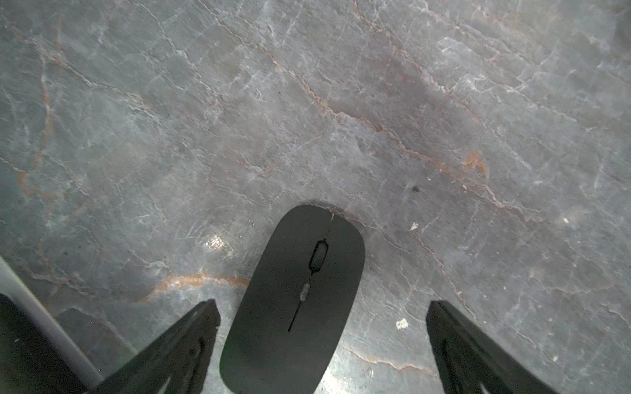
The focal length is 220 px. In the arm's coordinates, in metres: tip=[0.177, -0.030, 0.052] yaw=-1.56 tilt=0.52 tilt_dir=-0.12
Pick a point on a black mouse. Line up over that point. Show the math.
Black mouse: pixel (296, 302)
Where the gripper would land: (315, 294)
Offset right in the image ≈ -0.010 m
Offset up in the image ≈ -0.004 m
Image right, in the arm's axes = (cos(yaw), sin(yaw)) = (cos(-1.56), sin(-1.56)) = (0.011, -1.000)
Image up, in the arm's axes = (-sin(yaw), cos(yaw)) = (1.000, 0.011)
Move = offset right × image right + offset up × image up = -0.010 × (0.011, -1.000) + (-0.004) × (1.000, 0.011) = (-0.004, 0.010) m
New position = tip + move = (0.177, -0.030) + (-0.004, 0.010) = (0.173, -0.020) m
Length of the move = √((-0.004)² + 0.010²) = 0.011 m
Already lined up (within 0.02 m)? 0.011 < 0.02, so yes
